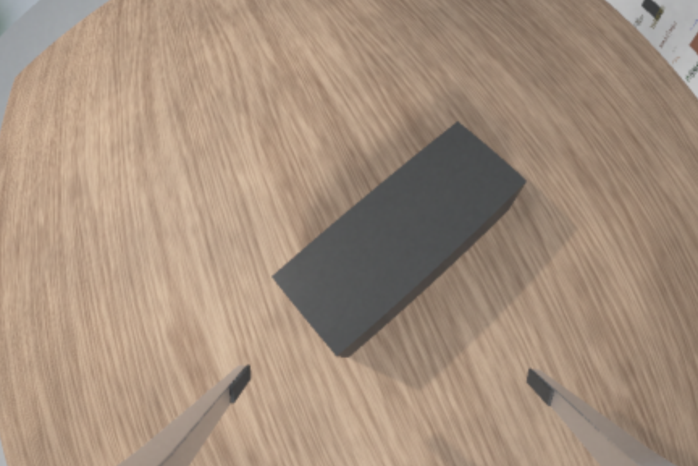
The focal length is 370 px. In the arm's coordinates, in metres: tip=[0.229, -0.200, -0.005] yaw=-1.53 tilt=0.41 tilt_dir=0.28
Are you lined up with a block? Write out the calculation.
Block: at (399, 238)
Going straight down, the gripper lands at: (395, 373)
Offset right in the image ≈ 0.002 m
Offset up in the image ≈ 0.055 m
Image right, in the arm's axes = (cos(yaw), sin(yaw)) = (cos(-1.53), sin(-1.53)) = (0.041, -0.999)
Image up, in the arm's axes = (-sin(yaw), cos(yaw)) = (0.999, 0.041)
Move = offset right × image right + offset up × image up = 0.002 × (0.041, -0.999) + 0.055 × (0.999, 0.041) = (0.055, 0.000) m
Target = tip + move = (0.229, -0.200) + (0.055, 0.000) = (0.284, -0.200) m
Distance to move = √(0.055² + 0.000²) = 0.055 m
Lined up (within 0.02 m)? 0.055 ≥ 0.02, so no
